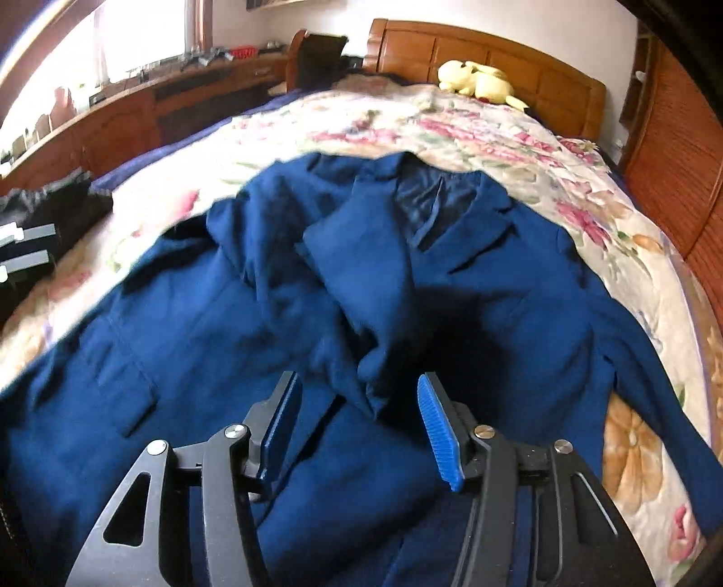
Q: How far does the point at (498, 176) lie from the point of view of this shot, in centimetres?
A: around 42.3 cm
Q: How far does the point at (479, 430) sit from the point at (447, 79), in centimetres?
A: around 142.1 cm
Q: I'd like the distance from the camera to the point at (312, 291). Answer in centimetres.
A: around 20.4 cm
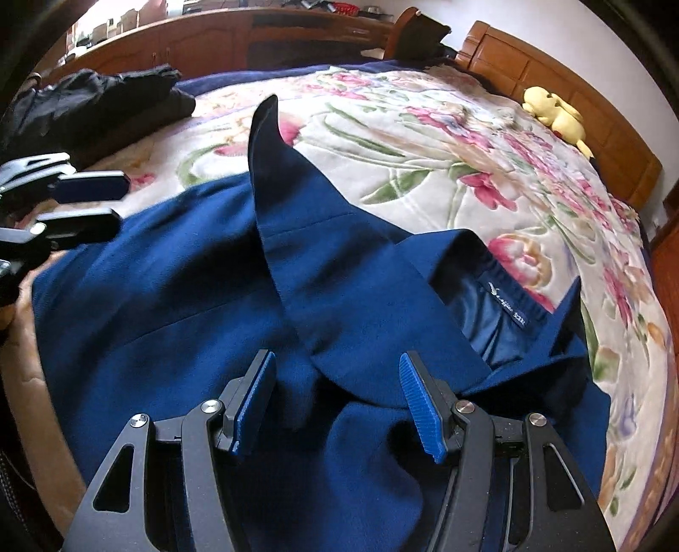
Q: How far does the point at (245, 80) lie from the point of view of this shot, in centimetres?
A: around 44.5 cm
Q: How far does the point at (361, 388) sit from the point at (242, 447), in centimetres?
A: around 7.2 cm
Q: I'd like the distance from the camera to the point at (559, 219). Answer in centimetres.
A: around 36.2 cm
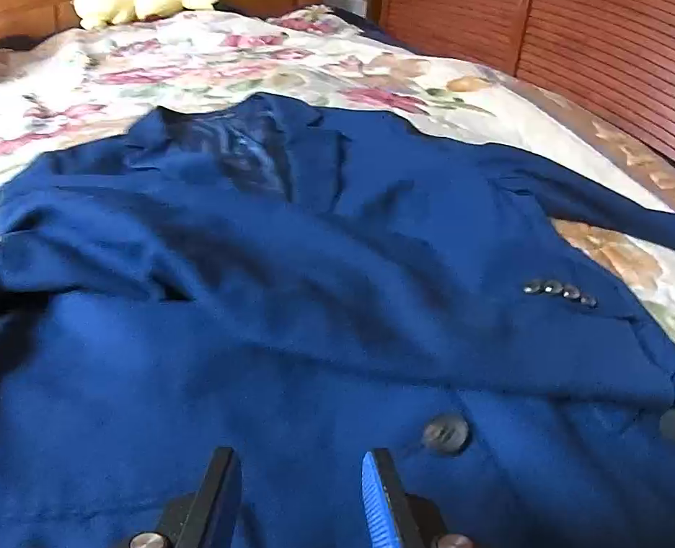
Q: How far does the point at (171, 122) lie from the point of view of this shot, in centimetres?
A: around 42.6 cm
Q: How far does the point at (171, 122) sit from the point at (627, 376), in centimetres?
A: around 45.0 cm
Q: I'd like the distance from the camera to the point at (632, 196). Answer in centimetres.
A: around 47.4 cm
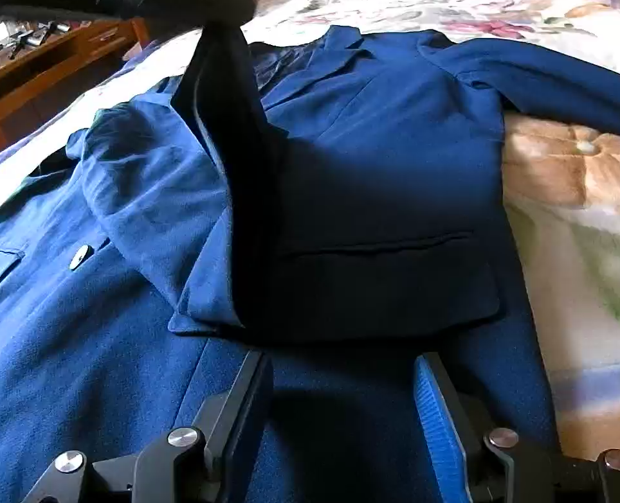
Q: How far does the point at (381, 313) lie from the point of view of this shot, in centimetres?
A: around 14.0 cm
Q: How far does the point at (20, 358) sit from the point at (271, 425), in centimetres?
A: around 13.0 cm
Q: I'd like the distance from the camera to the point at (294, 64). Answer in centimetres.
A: around 42.0 cm
